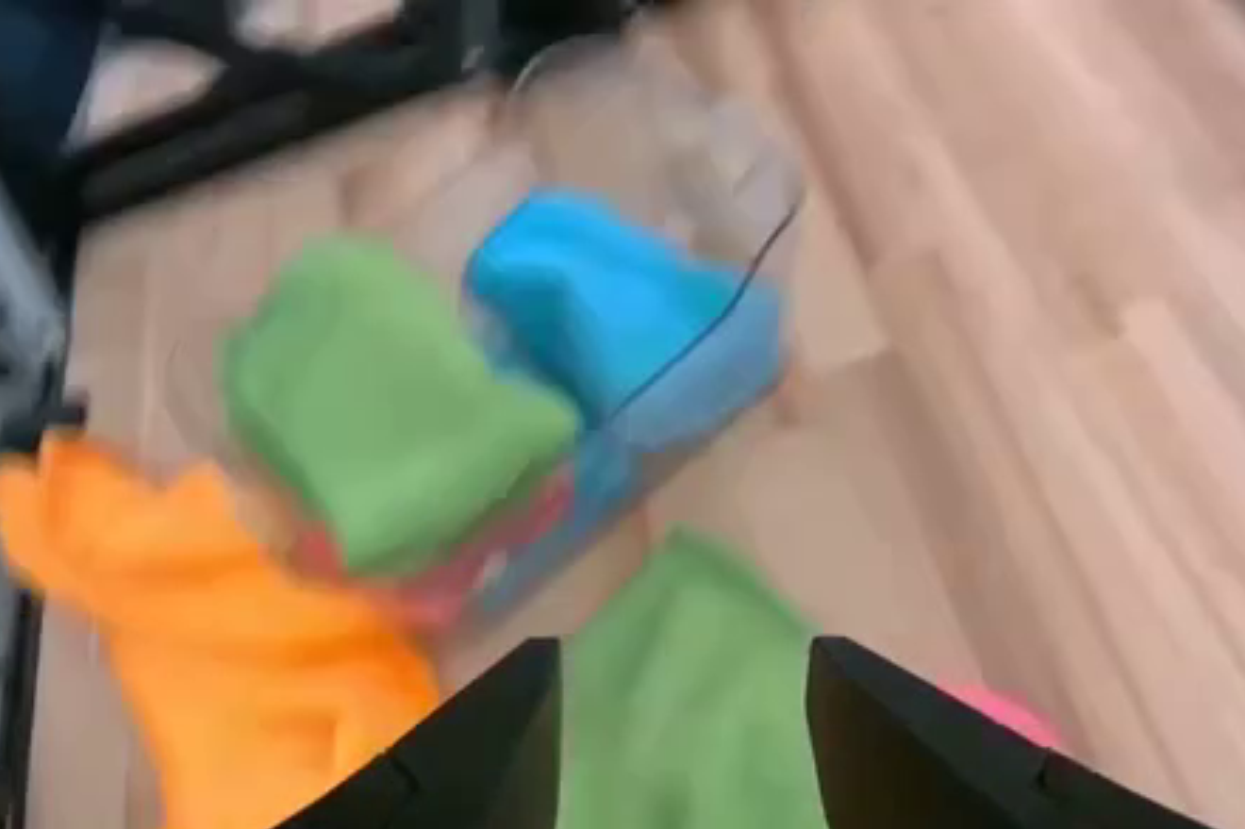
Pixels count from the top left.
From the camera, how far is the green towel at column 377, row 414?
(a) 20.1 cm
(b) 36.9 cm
(b) 36.9 cm
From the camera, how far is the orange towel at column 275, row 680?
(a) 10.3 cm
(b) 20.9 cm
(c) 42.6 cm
(c) 42.6 cm
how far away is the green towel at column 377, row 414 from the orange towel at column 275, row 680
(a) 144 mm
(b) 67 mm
(a) 144 mm
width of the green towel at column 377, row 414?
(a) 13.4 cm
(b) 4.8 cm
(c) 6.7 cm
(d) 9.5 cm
(d) 9.5 cm
